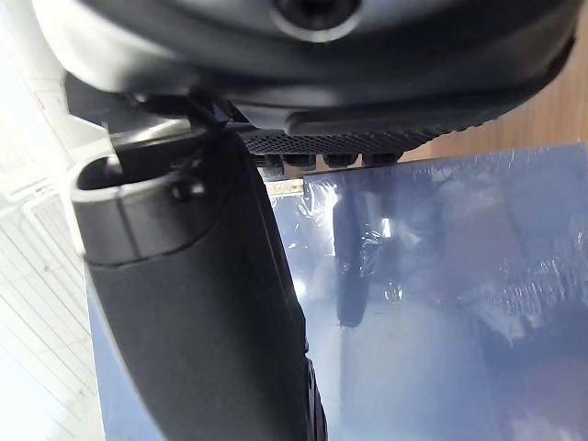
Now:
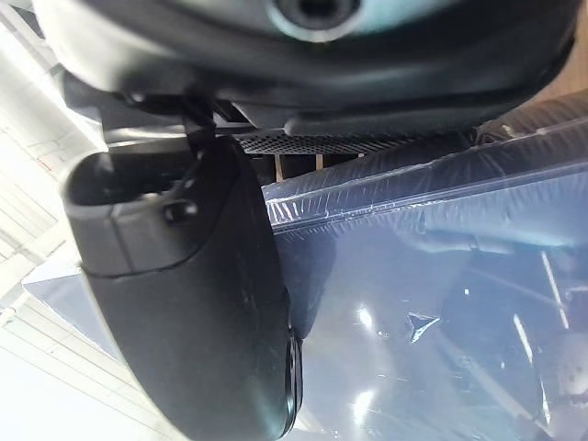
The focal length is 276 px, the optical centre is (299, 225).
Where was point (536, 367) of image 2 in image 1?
out of view
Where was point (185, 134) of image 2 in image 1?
moved
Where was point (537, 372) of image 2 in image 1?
out of view
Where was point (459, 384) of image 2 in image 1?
out of view
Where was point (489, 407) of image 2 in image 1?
out of view
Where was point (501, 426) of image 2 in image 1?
out of view
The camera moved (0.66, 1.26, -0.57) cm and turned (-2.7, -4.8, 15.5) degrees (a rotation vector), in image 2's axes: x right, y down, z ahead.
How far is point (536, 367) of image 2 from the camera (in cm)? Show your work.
Same point in image 1: out of view, so can't triangulate
Depth ~ 10.8 cm
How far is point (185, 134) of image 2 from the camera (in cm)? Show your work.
Same point in image 1: it moved, so can't triangulate
Depth ~ 5.6 cm
